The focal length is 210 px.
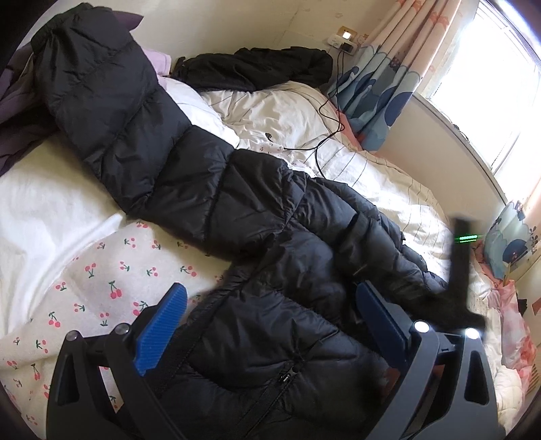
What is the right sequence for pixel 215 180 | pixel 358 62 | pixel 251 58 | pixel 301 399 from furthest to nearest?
1. pixel 358 62
2. pixel 251 58
3. pixel 215 180
4. pixel 301 399

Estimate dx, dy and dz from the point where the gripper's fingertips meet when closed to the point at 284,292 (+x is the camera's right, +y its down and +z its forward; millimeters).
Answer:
(13, 31, 68)

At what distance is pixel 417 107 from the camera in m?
0.69

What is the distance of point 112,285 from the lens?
148mm

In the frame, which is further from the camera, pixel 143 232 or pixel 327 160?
pixel 327 160

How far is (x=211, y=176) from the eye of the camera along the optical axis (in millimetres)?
271

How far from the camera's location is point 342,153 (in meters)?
0.65

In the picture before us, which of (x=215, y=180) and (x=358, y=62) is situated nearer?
(x=215, y=180)

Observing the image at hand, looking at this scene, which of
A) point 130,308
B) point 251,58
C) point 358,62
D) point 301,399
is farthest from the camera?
point 358,62

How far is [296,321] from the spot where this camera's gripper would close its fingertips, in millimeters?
75

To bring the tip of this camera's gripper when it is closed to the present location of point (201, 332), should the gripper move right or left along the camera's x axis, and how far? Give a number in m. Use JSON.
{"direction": "left", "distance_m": 0.057}

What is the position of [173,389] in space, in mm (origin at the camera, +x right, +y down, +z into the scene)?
(-70, 116, 102)

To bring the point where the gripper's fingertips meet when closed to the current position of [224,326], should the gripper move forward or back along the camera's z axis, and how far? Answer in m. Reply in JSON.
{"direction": "forward", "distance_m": 0.025}

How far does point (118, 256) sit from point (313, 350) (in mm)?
209

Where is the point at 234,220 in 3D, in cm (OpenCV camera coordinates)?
(-4.3, -0.7, 23.9)

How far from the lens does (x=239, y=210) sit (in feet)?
0.82

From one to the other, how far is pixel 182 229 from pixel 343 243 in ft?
0.63

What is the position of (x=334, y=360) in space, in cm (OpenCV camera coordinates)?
(5.8, 12.3, 15.6)

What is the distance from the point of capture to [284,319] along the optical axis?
17.7 centimetres

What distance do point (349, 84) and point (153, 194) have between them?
2.876ft

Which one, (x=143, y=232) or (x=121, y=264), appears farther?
(x=143, y=232)

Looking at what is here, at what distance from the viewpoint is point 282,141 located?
1.823ft

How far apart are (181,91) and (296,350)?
1.591 ft

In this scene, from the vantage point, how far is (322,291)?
0.684ft

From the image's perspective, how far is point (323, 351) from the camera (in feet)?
0.53

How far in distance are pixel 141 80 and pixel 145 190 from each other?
14.7 centimetres

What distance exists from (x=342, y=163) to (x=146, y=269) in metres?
0.61
